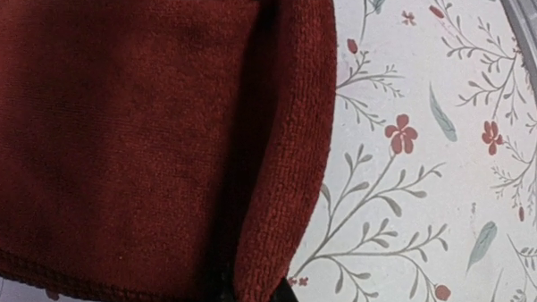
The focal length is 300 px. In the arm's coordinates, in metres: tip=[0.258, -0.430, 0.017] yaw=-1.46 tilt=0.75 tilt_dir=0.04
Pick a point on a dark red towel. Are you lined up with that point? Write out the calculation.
Dark red towel: at (148, 121)
Going straight down, the gripper lands at: (247, 270)
Gap right in the picture ≈ -0.038 m
Gap up in the picture ≈ 0.055 m
Picture right, in the arm's axes = (cos(yaw), sin(yaw)) = (cos(-1.46), sin(-1.46)) = (0.111, -0.994)
Picture up, in the arm's axes = (-sin(yaw), cos(yaw)) = (0.994, 0.111)
Move = gap right * picture right + gap up * picture up = -0.038 * (0.111, -0.994) + 0.055 * (0.994, 0.111) = (0.050, 0.044) m
Goal = tip + move = (0.258, -0.430) + (0.050, 0.044) = (0.308, -0.386) m
Distance to move = sqrt(0.050^2 + 0.044^2) = 0.067 m
Lined up (within 0.02 m)? 0.067 >= 0.02, so no
